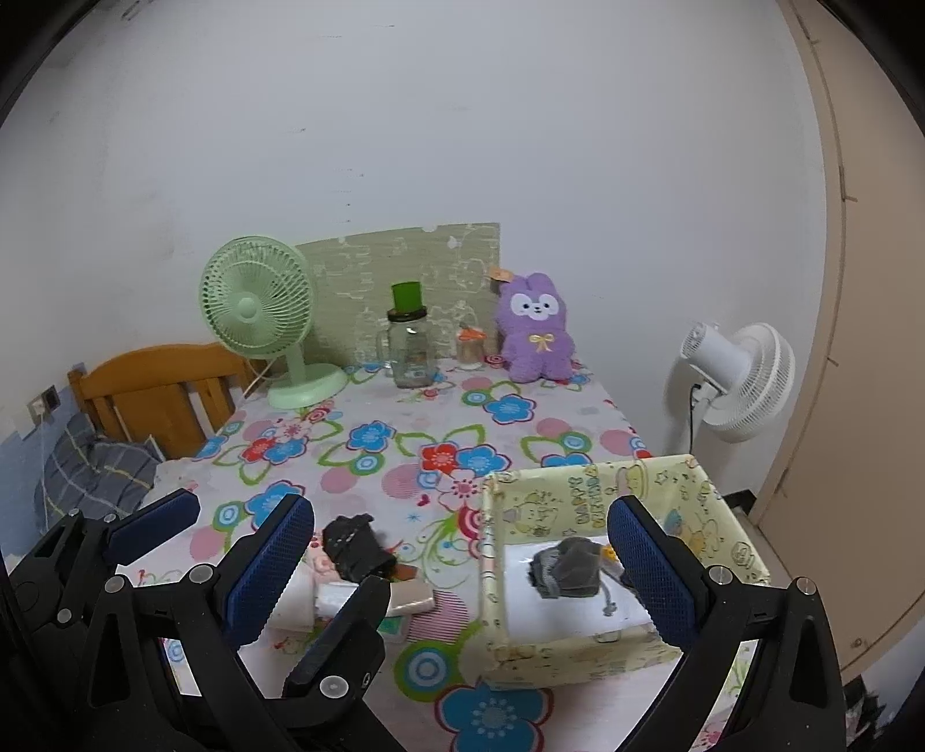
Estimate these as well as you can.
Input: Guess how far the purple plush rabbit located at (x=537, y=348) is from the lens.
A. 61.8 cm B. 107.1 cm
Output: A.
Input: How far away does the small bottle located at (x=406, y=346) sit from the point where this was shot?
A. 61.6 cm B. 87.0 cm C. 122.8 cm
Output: A.
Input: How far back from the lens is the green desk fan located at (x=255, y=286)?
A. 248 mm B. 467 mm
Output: B.
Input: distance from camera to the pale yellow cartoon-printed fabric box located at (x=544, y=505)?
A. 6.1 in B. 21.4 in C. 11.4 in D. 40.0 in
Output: C.
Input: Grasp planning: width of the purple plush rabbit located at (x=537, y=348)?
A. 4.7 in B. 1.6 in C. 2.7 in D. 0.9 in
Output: A.
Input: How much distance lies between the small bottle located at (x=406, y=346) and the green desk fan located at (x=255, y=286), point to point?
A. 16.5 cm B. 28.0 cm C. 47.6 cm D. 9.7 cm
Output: B.
